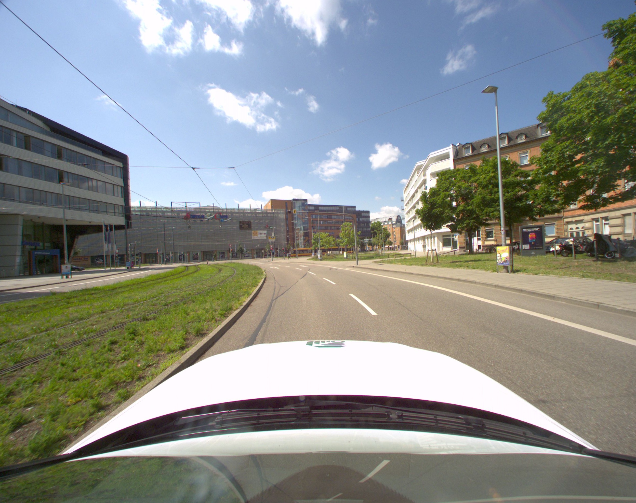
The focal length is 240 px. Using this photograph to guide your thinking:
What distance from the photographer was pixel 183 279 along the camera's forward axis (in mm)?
16736

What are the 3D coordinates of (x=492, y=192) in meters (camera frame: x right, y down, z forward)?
(14.65, -4.91, 20.55)

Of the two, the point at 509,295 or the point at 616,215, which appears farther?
the point at 616,215

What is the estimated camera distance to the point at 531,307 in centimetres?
586

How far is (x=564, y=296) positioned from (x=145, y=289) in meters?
16.4

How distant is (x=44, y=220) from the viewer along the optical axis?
3575cm

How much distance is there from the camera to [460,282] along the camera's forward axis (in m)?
10.5

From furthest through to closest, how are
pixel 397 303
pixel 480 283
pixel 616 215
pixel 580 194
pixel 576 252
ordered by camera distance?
pixel 616 215 > pixel 576 252 > pixel 580 194 > pixel 480 283 > pixel 397 303

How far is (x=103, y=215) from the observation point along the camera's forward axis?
44.7m

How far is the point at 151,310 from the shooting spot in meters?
6.74

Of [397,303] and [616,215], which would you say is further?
[616,215]

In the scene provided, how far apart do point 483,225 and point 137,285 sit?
3797 cm

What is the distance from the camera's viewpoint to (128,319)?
5877 mm

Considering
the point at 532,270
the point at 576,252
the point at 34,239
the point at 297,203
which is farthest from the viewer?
the point at 34,239

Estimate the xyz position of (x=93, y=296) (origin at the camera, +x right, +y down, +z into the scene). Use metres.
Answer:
(-10.22, 2.04, 10.64)

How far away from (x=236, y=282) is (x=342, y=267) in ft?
47.1

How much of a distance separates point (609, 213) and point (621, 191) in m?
23.3

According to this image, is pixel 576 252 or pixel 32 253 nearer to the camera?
pixel 576 252

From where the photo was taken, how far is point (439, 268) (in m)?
15.4

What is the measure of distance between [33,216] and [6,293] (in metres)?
29.5

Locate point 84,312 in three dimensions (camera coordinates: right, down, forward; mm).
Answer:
(-6994, 1800, 6985)

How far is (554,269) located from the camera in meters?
11.1

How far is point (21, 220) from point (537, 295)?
53.8m
